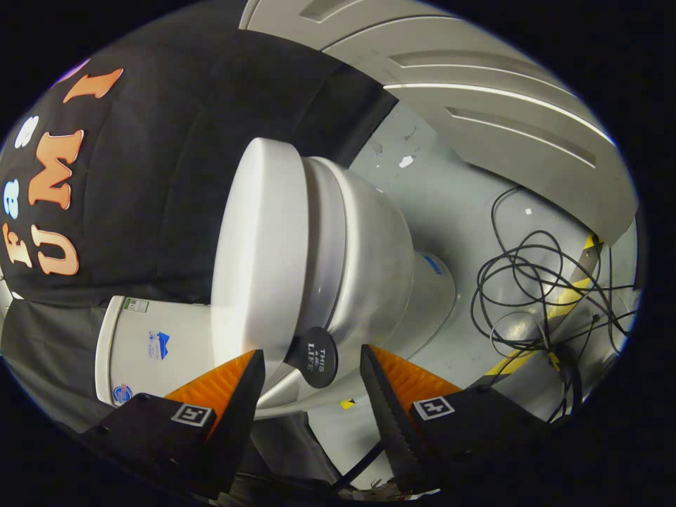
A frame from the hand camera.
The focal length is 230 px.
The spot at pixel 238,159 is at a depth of 84.6 cm.
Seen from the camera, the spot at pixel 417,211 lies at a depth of 66.2 cm.
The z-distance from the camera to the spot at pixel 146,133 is 50.5 cm.
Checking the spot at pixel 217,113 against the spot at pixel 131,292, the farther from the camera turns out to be the spot at pixel 131,292.
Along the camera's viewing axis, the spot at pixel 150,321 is 39.4 cm out.
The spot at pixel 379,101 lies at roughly 91.0 cm from the camera.
